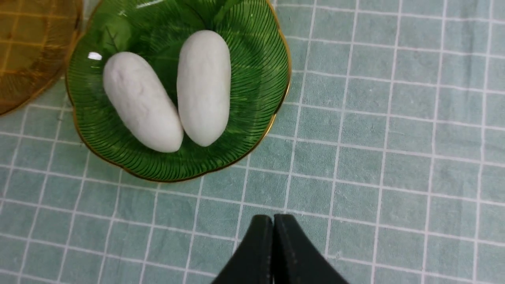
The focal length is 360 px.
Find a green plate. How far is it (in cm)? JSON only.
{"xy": [143, 27], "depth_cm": 43.3}
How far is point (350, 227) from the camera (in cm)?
37.5
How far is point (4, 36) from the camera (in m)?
0.470
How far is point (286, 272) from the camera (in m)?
0.084
